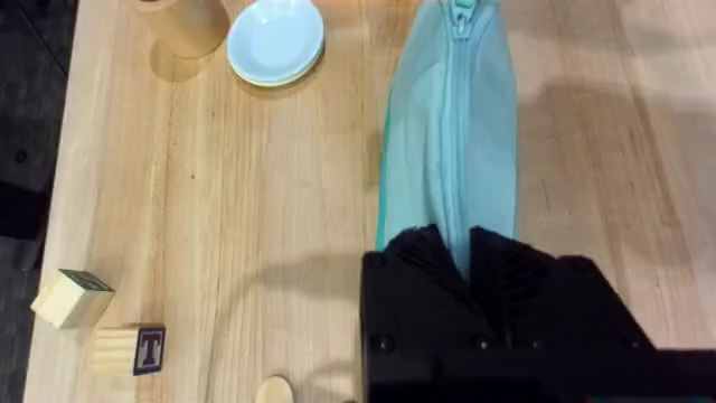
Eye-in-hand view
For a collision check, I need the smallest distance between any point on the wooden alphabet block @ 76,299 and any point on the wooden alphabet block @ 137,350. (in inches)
1

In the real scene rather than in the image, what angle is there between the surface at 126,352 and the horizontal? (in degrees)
3

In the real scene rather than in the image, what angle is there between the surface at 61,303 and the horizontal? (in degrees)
1

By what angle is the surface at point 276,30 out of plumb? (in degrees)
88

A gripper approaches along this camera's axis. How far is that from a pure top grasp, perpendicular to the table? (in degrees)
18

